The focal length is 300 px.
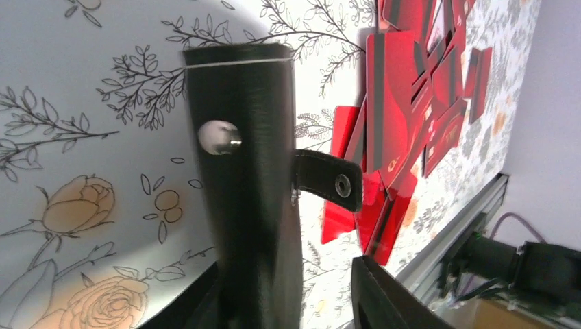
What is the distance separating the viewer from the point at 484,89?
372mm

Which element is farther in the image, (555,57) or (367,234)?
(555,57)

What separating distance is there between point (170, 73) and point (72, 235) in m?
0.058

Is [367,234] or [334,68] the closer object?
[334,68]

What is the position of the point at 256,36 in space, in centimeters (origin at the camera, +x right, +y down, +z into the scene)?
(-1.4, -5.1, 11.8)

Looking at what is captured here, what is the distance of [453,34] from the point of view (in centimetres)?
25.8

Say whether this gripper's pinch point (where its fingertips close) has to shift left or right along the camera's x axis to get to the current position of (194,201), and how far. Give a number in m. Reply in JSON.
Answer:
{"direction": "left", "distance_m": 0.039}

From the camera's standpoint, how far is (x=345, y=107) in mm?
172

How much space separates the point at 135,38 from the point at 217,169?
4.8 centimetres

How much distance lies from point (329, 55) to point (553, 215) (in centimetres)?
74.8

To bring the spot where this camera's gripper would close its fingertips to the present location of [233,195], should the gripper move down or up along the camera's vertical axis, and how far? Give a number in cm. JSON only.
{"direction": "up", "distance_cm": 2.6}

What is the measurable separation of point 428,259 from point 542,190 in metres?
0.474

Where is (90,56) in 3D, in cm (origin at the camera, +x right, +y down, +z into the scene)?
(-5.6, -3.0, 8.1)

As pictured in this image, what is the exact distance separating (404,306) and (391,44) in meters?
0.163

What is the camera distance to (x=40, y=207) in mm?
81

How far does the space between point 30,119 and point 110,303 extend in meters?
0.064

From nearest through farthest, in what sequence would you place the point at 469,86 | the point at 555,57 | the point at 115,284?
the point at 115,284 → the point at 469,86 → the point at 555,57

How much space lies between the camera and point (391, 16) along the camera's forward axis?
17.9cm

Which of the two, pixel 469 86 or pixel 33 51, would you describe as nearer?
pixel 33 51

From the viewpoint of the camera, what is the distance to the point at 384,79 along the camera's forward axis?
0.184 meters

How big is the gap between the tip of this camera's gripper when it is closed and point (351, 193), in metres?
0.032

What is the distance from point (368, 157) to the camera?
19.1cm

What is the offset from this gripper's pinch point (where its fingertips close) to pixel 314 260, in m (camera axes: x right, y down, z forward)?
(0.012, 0.026, 0.088)

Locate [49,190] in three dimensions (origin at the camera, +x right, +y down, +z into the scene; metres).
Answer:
(-0.067, 0.008, 0.081)

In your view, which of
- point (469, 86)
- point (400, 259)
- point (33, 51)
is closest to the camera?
point (33, 51)

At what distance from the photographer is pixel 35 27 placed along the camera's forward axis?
0.072 m

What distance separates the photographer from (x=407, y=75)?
20.4 cm
